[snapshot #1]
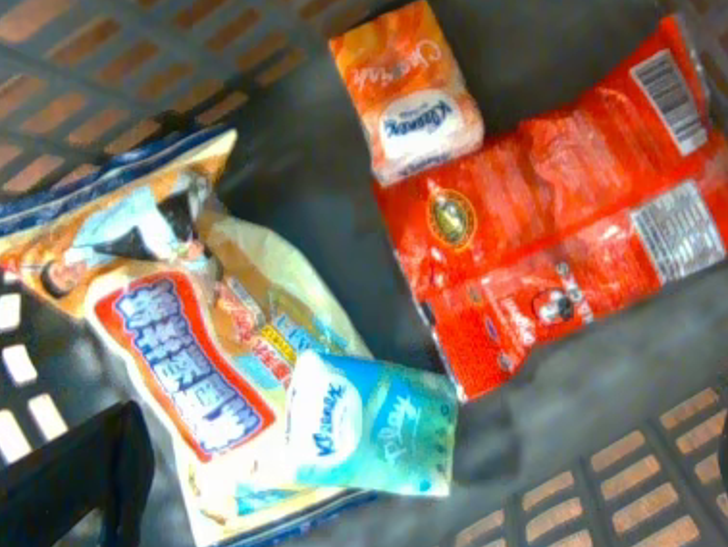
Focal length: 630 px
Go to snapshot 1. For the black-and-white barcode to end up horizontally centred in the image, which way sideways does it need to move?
left

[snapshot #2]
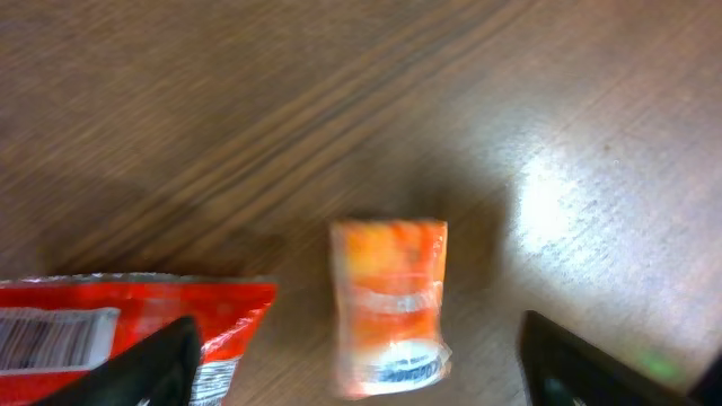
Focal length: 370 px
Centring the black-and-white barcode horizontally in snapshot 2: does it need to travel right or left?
right

